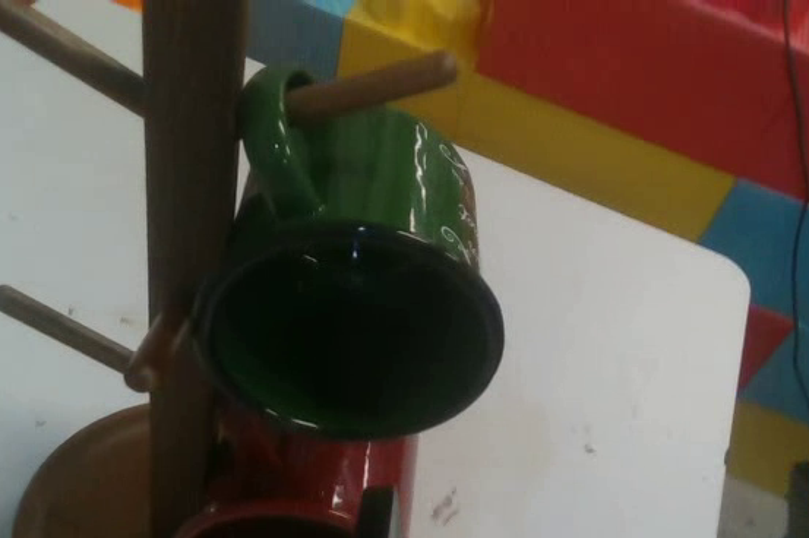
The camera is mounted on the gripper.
Input: Give an estimate of the overall length of the green mug located at (x=350, y=317). (in inches) Use a full sentence.
Output: The overall length of the green mug located at (x=350, y=317) works out to 4.1 in.
Input: Planning a pinch grasp: is the green mug located at (x=350, y=317) narrower than the 4.5 in finger gap?
Output: yes
Input: Looking at this photo, what's the depth of the green mug located at (x=350, y=317)? (in inches) Use a full sentence.
Output: In camera coordinates, the green mug located at (x=350, y=317) has a depth of 12.6 in.
